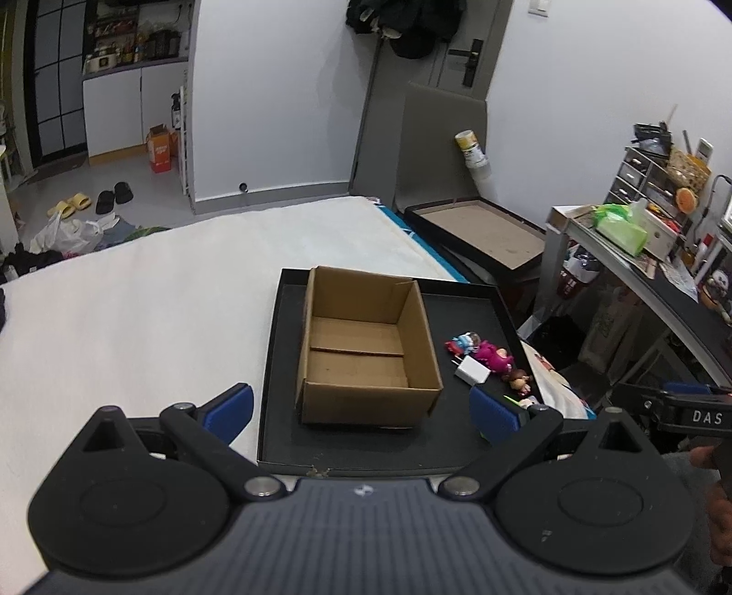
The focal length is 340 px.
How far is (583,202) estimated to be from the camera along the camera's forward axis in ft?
2.863

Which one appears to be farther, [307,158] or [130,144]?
[130,144]

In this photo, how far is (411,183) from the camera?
40.23 inches

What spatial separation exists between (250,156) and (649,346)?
1858 mm

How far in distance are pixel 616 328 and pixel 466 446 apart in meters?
0.613

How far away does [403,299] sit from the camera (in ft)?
1.729

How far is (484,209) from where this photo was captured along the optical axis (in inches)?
44.43

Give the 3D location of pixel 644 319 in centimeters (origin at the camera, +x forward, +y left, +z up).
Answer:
(66.8, -74.8, -3.5)

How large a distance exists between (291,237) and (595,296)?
0.915 metres

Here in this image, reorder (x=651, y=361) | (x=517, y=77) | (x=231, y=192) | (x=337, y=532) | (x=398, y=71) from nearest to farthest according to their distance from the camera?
(x=337, y=532) < (x=651, y=361) < (x=517, y=77) < (x=398, y=71) < (x=231, y=192)

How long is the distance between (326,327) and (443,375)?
199 mm

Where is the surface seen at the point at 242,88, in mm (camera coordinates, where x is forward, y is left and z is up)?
(1301, 564, 1032)

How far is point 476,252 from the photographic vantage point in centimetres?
78.8

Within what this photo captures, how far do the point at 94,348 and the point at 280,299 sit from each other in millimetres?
341

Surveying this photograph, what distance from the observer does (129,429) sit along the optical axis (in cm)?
6.9

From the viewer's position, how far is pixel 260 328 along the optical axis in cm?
52.7

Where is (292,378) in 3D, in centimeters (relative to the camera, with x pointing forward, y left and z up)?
(46.2, 9.7, -10.1)

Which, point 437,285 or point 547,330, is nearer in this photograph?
point 437,285

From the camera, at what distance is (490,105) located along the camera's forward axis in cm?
104.6

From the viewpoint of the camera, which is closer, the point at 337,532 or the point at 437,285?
the point at 337,532

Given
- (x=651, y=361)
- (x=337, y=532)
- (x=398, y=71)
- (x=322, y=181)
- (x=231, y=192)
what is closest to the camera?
(x=337, y=532)

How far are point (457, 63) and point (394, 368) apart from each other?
1281mm

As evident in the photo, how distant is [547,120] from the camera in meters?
0.881
